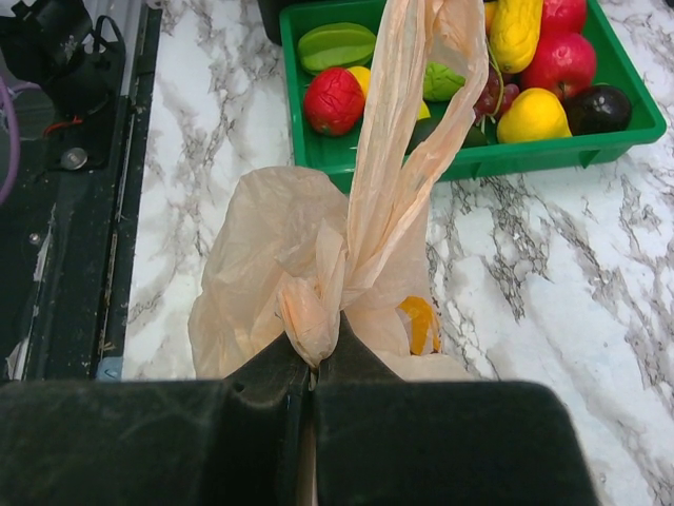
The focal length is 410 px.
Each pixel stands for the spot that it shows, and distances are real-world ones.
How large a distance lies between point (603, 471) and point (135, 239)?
1.612ft

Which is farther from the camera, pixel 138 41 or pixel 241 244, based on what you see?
pixel 138 41

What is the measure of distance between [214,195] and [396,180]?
368 mm

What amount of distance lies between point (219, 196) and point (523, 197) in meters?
0.333

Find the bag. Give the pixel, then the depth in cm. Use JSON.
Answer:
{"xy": [311, 316], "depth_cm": 10.1}

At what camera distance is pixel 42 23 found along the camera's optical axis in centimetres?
38.4

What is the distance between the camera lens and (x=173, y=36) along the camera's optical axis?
558 mm

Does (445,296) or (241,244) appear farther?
(445,296)

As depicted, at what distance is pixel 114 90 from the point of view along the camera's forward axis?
51.1cm

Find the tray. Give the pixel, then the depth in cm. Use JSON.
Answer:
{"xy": [548, 153], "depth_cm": 40.6}

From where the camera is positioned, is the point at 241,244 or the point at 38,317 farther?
the point at 38,317

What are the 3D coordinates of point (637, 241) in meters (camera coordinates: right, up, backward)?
(0.310, 0.014, -0.426)

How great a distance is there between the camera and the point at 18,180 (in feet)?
1.526

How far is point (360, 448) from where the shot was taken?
0.030 metres

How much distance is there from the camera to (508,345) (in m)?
0.386

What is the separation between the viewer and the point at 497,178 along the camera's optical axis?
45.8 cm

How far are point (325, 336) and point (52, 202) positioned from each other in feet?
1.575

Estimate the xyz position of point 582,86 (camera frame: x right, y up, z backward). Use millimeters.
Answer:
(265, 184, -446)

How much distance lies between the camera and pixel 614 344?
1.260 feet

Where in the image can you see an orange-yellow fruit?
(420, 322)
